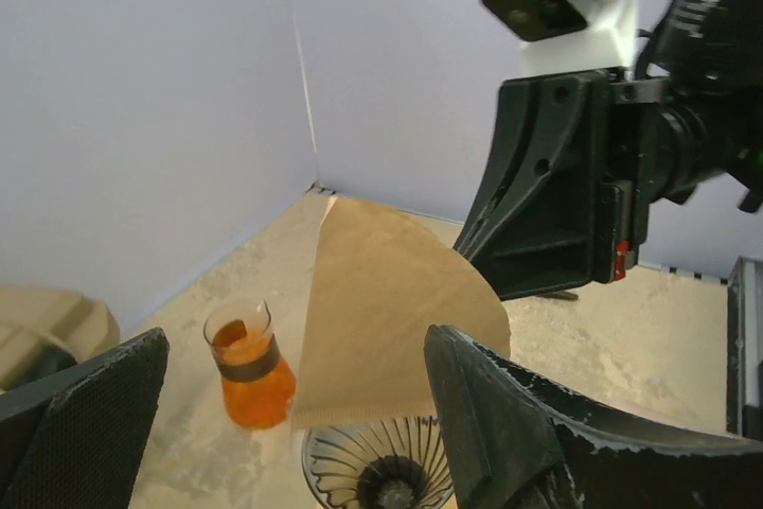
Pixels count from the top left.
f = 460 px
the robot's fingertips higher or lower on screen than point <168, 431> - higher
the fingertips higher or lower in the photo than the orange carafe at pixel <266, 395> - higher
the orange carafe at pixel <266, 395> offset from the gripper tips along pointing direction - 14 cm
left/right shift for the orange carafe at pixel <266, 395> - left: 6 cm
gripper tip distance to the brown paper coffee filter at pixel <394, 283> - 6 cm
